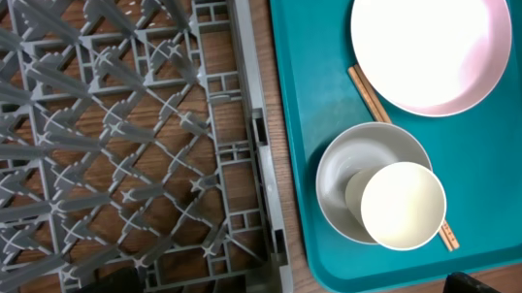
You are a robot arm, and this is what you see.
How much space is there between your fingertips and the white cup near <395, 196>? 7.7 inches, roughly.
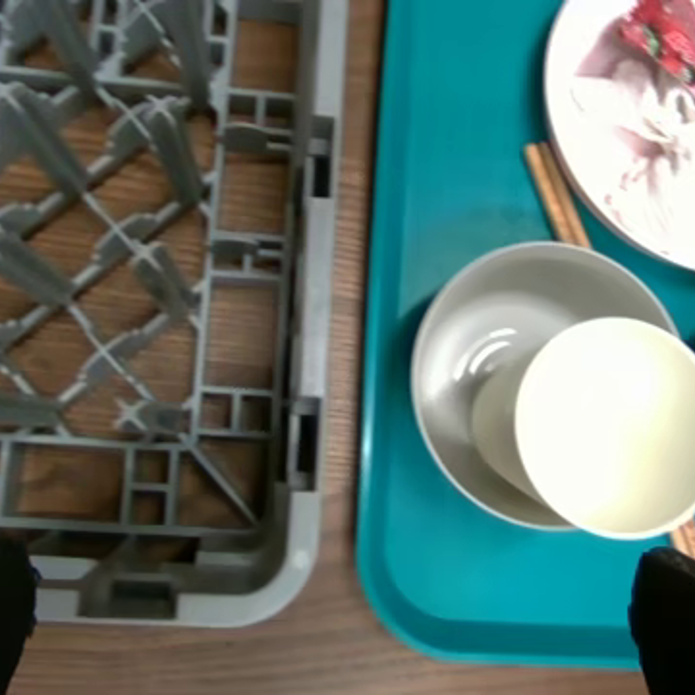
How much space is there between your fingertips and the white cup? 6.1 inches, roughly.
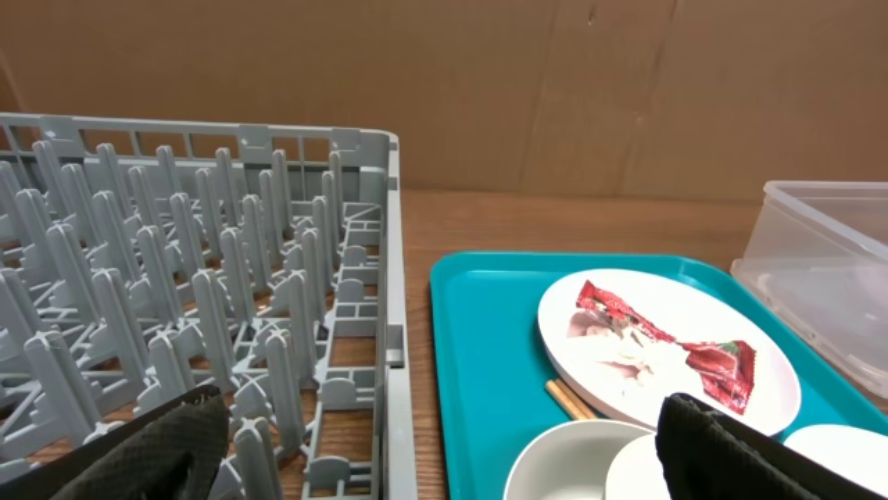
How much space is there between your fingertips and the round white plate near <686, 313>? 14.3 inches, roughly.
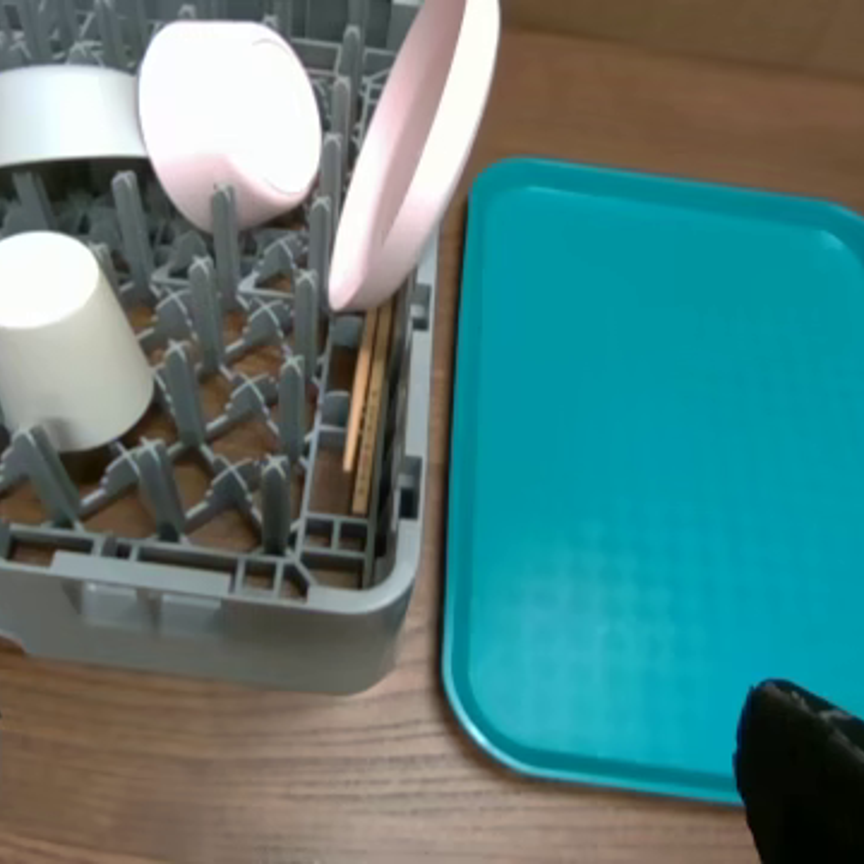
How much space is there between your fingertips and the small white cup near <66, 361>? 11.3 inches, roughly.
